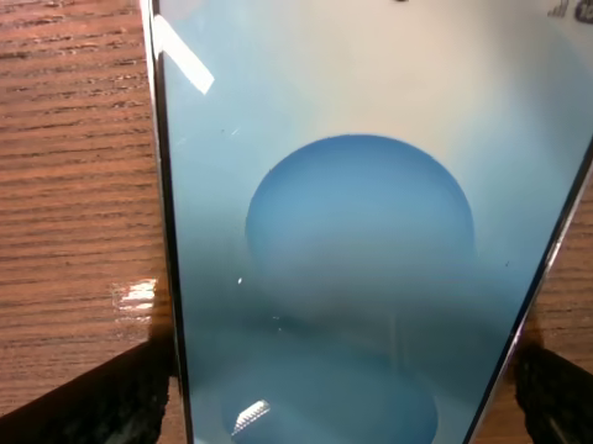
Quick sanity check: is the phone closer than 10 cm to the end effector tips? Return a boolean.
true
